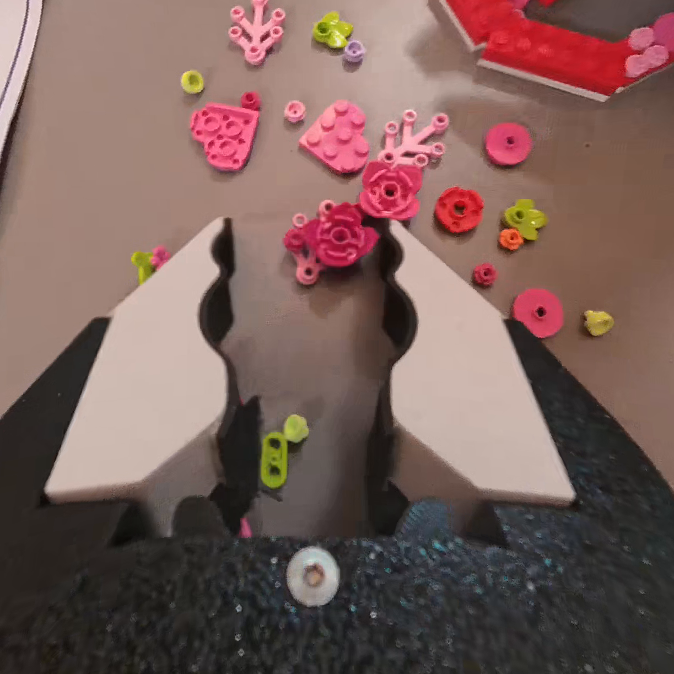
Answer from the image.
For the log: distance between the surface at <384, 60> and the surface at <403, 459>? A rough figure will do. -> About 15 cm
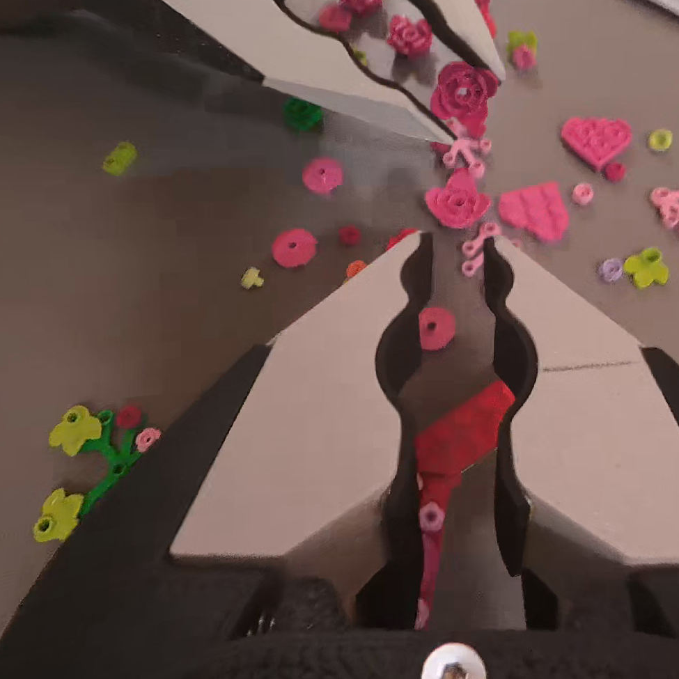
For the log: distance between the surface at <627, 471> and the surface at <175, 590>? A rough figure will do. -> About 6 cm
